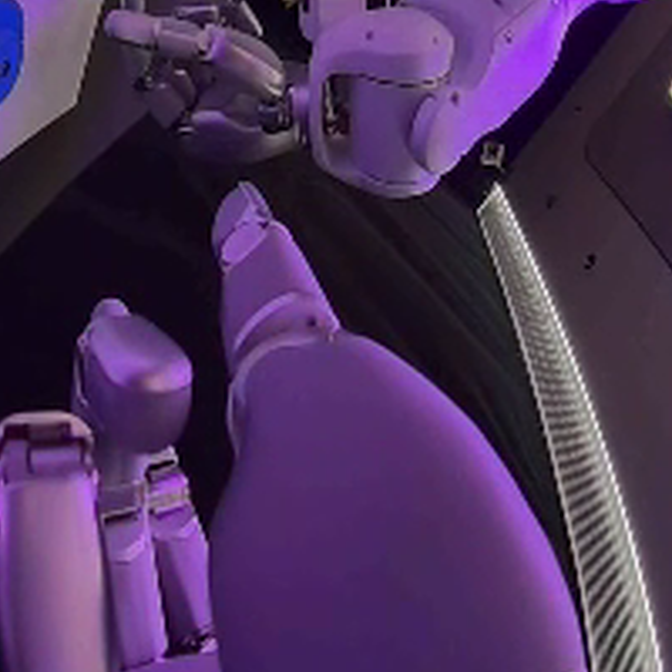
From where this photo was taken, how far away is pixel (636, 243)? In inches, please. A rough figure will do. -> About 71 inches.
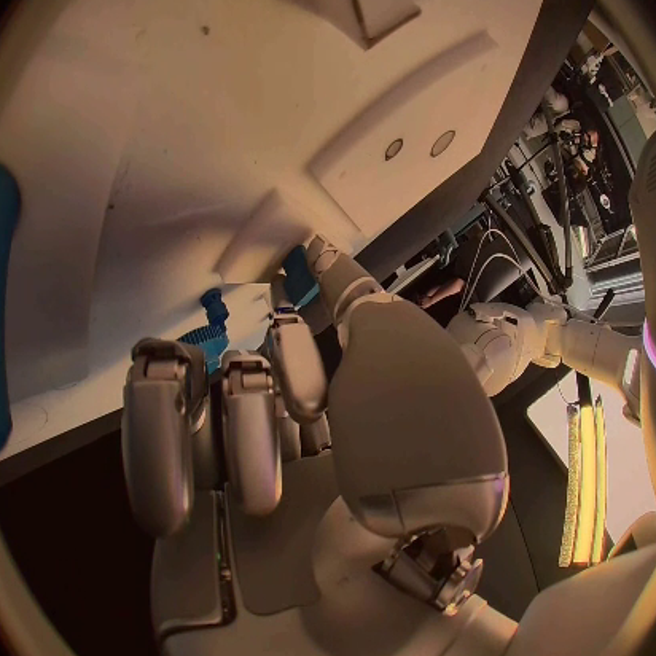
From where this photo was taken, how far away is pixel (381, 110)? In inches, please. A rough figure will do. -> About 3 inches.
